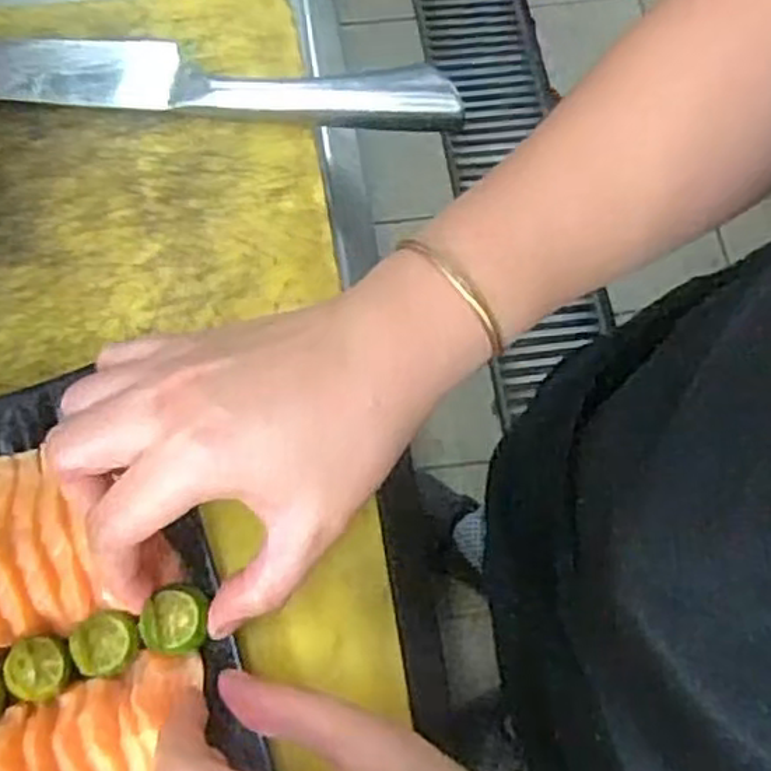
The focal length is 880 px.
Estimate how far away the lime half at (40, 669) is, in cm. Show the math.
Edges: (1, 670), (72, 670)
True size ≈ 2.5 cm
Apparent size = 72 - 1 = 71 px
Distance from the camera = focal length × true size / apparent size = 880 × 2.5 / 71 = 31.0 cm
